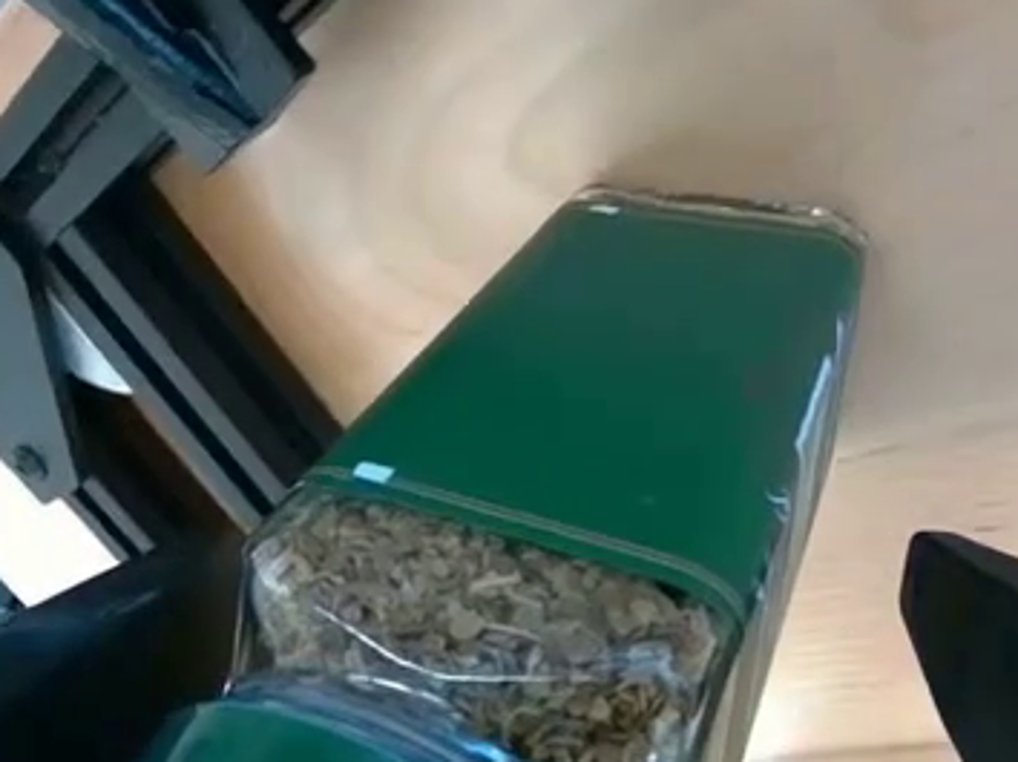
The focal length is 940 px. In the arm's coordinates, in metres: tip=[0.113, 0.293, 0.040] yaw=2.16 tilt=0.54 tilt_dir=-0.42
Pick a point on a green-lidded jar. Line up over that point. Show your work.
Green-lidded jar: at (530, 550)
Going straight down, the gripper lands at: (693, 364)
Gap right in the image: about 0.005 m (measured in the arm's xy plane; from this camera angle, the point appears left of the landing spot)
Gap up in the image: about 0.023 m (measured in the arm's xy plane; from this camera angle, the point appears below the landing spot)
Image right, in the arm's axes = (cos(yaw), sin(yaw)) = (cos(2.16), sin(2.16)) = (-0.556, 0.831)
Image up, in the arm's axes = (-sin(yaw), cos(yaw)) = (-0.831, -0.556)
Move = gap right * image right + gap up * image up = 0.005 * (-0.556, 0.831) + 0.023 * (-0.831, -0.556) = (-0.022, -0.009) m
New position = tip + move = (0.113, 0.293) + (-0.022, -0.009) = (0.091, 0.284) m
Distance to move = sqrt((-0.022)^2 + (-0.009)^2) = 0.024 m
Lined up to begin with (within 0.02 m)? 0.024 >= 0.02, so no
